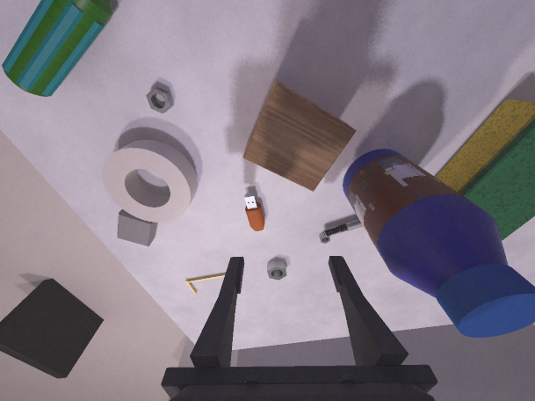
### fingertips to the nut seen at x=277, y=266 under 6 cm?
No.

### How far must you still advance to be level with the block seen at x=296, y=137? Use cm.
About 2.4 cm.

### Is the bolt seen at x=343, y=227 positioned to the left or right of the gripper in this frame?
Right.

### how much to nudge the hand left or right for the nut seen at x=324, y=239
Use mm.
Right by 43 mm.

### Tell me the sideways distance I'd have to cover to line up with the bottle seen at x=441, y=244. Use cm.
Right by 6.3 cm.

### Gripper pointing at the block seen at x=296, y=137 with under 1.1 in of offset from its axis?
No.

